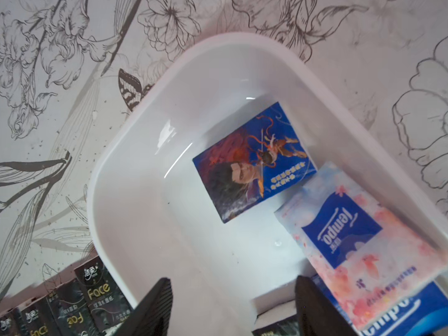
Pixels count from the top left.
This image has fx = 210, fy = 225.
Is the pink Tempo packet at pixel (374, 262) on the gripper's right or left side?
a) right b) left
a) right
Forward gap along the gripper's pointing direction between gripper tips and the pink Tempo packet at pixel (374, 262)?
15 mm
